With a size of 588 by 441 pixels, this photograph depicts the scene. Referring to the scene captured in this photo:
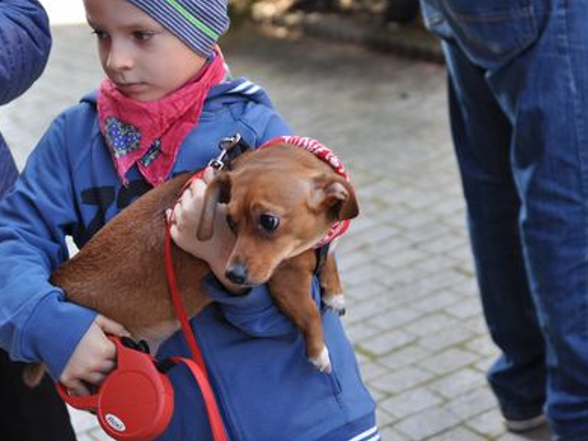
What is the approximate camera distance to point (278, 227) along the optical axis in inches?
84.1

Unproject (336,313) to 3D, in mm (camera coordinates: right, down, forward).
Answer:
(84, 184, 2497)

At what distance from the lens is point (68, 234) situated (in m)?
2.59

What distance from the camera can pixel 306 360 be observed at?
244 centimetres

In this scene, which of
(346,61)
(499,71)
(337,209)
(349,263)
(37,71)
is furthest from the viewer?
(346,61)

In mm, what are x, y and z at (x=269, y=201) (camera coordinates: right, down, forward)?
(-41, -32, 2122)

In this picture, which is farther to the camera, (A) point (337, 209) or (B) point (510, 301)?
(B) point (510, 301)

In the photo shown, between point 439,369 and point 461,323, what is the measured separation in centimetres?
38

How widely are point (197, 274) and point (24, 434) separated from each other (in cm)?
90

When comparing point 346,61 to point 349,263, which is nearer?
point 349,263

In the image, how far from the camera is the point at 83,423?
15.7 feet

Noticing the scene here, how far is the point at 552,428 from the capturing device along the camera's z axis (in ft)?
13.1

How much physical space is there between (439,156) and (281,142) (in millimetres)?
4773

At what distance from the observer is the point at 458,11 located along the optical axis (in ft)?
11.9

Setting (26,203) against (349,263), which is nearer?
(26,203)

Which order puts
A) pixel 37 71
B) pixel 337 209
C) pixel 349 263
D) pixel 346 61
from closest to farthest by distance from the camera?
pixel 337 209 < pixel 37 71 < pixel 349 263 < pixel 346 61

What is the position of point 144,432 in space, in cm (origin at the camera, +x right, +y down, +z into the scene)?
(-26, 37, 220)

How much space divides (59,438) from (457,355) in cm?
215

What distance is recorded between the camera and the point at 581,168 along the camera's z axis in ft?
12.0

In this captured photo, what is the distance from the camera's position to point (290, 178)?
2.16m

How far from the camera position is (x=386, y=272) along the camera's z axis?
5.68 meters

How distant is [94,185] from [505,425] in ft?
7.26

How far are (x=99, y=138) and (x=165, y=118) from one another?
7.4 inches
